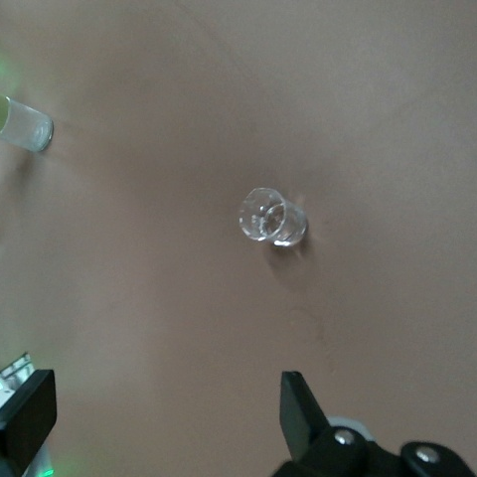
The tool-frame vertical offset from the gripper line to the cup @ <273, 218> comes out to 0.05m up.
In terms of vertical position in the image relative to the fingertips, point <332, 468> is further down.
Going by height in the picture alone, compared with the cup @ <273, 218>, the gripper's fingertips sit lower.
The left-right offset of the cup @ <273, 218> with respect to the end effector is 0.09m to the right.
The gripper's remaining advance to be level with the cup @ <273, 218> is 0.25m.
